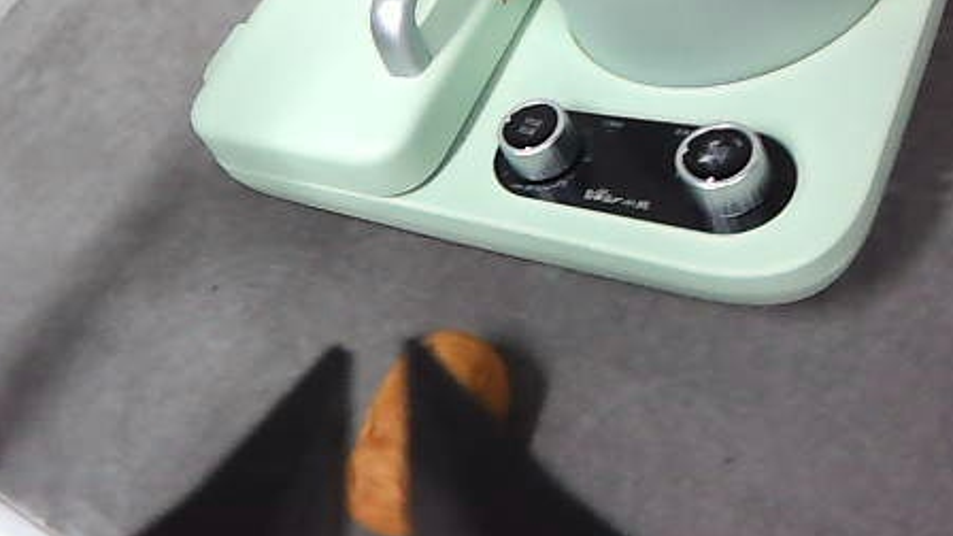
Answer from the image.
1. How far must you still advance to be level with the potato, in millimeters? Digits only.
213
2. Along the hand's up/down axis, how far is the potato from the gripper's pointing line, in millimeters?
down by 194
